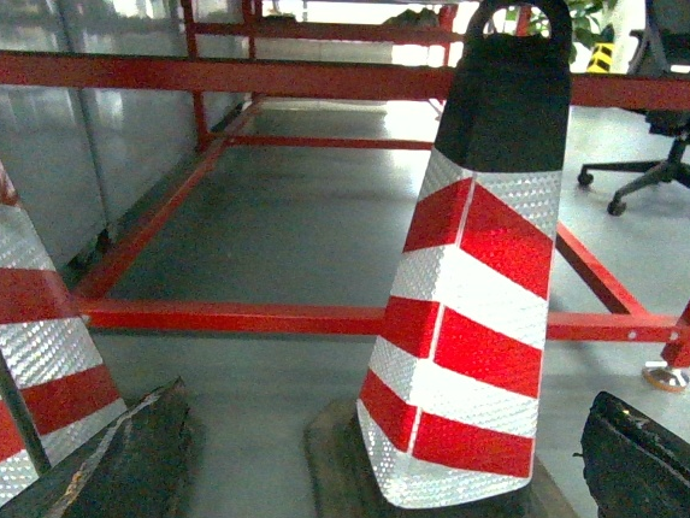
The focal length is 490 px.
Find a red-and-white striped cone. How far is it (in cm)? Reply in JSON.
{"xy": [447, 404], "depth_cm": 54.5}
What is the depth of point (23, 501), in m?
0.066
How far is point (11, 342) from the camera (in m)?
0.460
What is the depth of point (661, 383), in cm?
95.6
